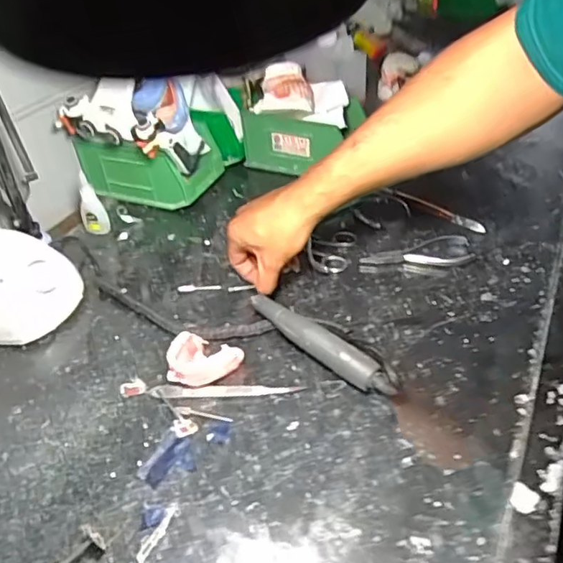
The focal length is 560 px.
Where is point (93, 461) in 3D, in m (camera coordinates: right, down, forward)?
(-0.152, 0.145, 0.474)

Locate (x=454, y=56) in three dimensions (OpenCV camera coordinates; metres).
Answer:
(0.135, -0.176, 0.424)

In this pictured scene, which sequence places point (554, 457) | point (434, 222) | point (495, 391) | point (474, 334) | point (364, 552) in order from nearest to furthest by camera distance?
point (364, 552)
point (554, 457)
point (495, 391)
point (474, 334)
point (434, 222)

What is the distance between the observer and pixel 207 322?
1.916 feet

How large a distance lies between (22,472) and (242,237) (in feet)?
0.910

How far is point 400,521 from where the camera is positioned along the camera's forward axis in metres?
0.417

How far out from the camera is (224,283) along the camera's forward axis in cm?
62.6

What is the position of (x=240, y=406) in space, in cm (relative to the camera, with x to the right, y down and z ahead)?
(-3.5, 10.8, 50.2)

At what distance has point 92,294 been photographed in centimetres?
63.5

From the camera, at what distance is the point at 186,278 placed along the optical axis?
0.638 metres

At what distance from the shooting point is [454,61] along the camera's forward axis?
42.2cm

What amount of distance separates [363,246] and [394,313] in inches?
4.55

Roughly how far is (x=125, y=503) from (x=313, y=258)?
31.8 centimetres

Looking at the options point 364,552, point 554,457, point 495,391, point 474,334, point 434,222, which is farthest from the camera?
point 434,222

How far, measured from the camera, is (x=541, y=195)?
2.372 feet

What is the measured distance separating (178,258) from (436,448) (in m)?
0.366

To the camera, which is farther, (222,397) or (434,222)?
(434,222)

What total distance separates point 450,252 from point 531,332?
0.137 metres

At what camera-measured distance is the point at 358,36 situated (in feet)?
4.440

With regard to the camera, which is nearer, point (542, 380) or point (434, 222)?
point (542, 380)

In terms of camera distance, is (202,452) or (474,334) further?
(474,334)

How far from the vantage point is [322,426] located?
0.482 metres

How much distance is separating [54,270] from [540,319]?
49.0 centimetres
